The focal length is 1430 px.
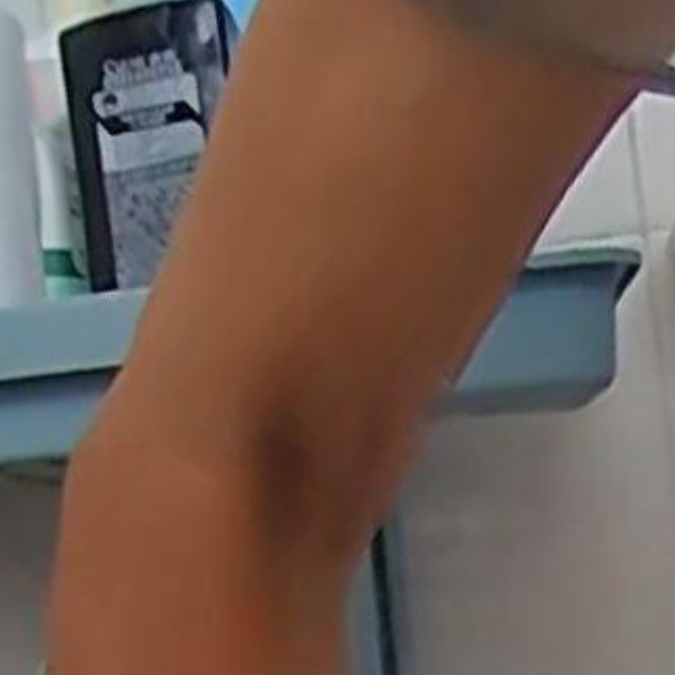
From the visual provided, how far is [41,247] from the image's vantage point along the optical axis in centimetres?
63.3

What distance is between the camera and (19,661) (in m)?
0.737

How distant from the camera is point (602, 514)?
790 millimetres

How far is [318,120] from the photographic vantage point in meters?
0.283

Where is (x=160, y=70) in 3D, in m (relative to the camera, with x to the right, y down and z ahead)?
(-0.073, -0.109, 0.595)

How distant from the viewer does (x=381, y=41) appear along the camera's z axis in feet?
0.899

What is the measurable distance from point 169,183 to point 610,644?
36.1 cm

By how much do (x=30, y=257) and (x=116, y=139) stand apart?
7.5 cm

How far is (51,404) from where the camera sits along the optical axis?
1.831 feet

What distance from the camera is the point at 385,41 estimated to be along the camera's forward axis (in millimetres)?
273

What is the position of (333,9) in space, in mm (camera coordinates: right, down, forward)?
(-1, -64, 290)

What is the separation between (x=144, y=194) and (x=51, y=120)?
97 millimetres

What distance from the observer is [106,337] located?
22.11 inches

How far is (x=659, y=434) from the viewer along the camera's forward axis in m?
0.785

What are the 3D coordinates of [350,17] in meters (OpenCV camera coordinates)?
(0.002, -0.061, 0.285)
